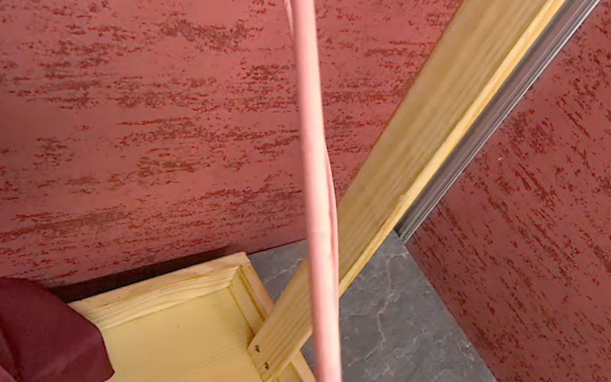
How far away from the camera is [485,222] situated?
0.742 metres

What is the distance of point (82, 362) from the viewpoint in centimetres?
44.4

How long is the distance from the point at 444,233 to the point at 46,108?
62.5 cm

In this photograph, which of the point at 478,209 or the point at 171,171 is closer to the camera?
the point at 171,171

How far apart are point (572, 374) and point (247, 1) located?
24.63 inches

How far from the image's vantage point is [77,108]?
1.217 feet

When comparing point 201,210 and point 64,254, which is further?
point 201,210

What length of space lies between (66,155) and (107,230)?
109mm

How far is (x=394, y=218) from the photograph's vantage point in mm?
365

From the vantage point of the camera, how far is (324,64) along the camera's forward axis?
18.27 inches

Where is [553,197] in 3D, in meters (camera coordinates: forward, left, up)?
(0.651, -0.343, -0.009)

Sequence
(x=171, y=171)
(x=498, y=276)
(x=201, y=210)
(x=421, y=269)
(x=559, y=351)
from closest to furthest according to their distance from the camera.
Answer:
(x=171, y=171) < (x=201, y=210) < (x=559, y=351) < (x=498, y=276) < (x=421, y=269)

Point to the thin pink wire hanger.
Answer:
[320,181]

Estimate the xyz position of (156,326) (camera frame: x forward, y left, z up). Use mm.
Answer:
(545, 163, -143)

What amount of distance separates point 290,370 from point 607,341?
42.1cm

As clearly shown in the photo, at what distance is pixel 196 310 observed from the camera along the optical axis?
0.577 m

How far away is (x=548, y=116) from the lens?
2.122ft

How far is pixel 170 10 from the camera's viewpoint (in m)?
0.349
